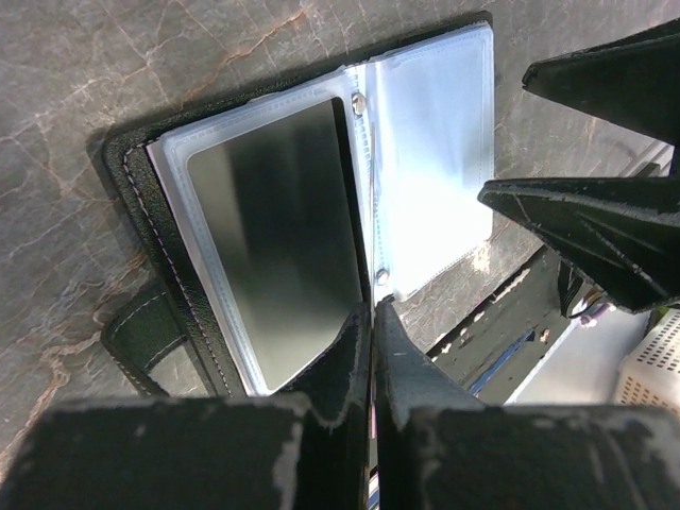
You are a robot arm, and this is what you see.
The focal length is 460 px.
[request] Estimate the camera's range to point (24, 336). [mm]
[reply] 113
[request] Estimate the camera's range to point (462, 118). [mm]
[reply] 186
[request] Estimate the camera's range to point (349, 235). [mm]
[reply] 166
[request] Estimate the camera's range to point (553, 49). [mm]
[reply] 235
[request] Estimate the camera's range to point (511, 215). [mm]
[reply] 186
